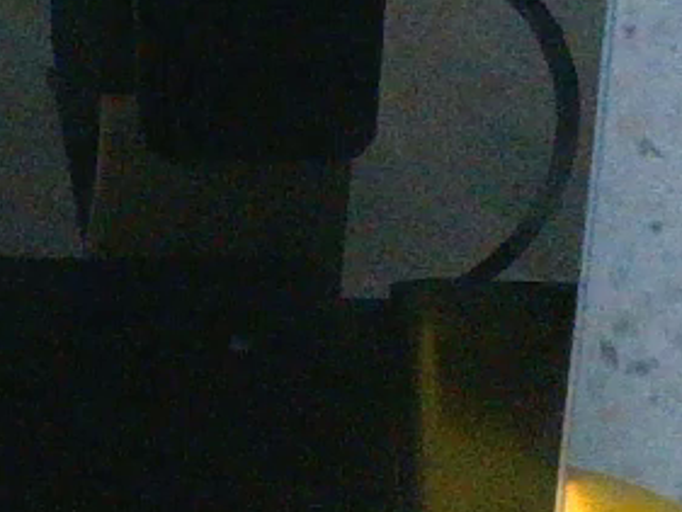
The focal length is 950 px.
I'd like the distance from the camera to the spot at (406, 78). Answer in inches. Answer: About 3.5 in.
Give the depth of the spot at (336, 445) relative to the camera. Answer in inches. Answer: That's 3.5 in.
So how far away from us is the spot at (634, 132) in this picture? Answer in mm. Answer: Roughly 107 mm.
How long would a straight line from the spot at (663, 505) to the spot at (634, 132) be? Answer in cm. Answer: Looks like 3.9 cm.
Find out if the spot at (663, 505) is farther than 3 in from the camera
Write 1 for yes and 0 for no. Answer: 1
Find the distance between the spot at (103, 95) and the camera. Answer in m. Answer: I'd say 0.083 m.
